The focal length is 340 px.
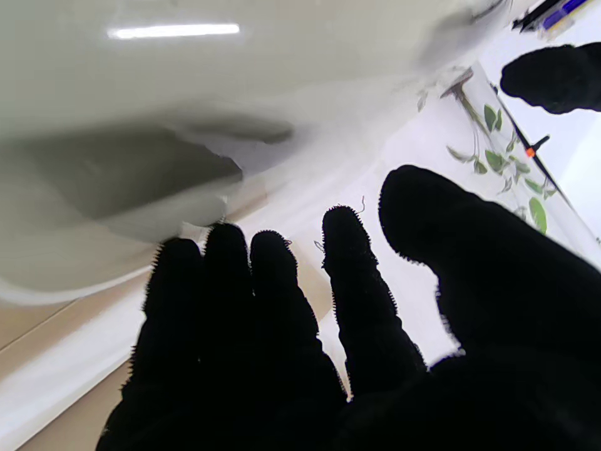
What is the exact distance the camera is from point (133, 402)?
0.081m

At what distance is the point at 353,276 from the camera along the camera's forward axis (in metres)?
0.116

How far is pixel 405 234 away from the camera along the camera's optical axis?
76 mm

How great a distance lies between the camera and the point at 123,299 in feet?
1.213

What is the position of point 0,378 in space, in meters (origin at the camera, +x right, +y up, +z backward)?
(-0.273, -0.139, -0.305)

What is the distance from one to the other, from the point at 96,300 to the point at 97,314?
0.55 inches

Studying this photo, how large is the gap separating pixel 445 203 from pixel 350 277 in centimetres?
5.2

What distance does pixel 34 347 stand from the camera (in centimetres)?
32.5

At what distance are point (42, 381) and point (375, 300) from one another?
36.0 cm

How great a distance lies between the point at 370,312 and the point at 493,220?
0.055 meters

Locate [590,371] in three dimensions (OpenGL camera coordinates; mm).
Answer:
(41, -21, -48)

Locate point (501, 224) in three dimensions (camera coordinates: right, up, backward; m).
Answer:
(0.037, 0.000, -0.063)

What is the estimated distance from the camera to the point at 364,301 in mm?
111

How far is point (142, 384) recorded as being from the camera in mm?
84

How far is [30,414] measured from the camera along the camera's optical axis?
304 mm

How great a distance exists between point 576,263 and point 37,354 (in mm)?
418

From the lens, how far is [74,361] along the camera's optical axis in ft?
1.101
